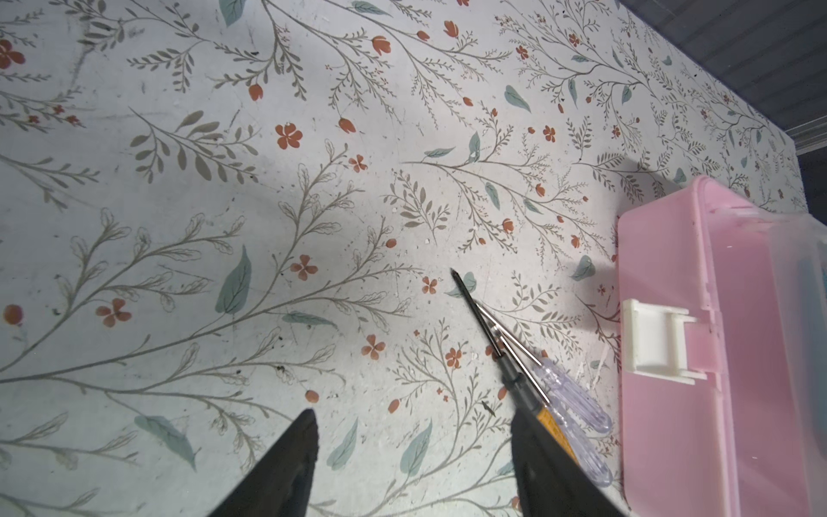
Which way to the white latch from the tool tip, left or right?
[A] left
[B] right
B
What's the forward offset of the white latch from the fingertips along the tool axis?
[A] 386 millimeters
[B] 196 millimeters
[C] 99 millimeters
C
